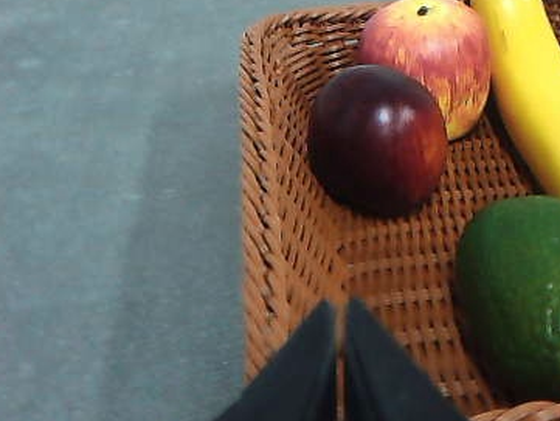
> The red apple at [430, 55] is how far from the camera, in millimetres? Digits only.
327
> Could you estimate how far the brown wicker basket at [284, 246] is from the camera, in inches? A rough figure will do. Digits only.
9
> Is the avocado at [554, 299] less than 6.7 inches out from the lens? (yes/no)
No
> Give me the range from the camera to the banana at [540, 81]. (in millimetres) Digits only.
328
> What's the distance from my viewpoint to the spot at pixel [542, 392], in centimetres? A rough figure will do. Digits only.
21
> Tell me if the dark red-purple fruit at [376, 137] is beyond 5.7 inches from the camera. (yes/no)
Yes
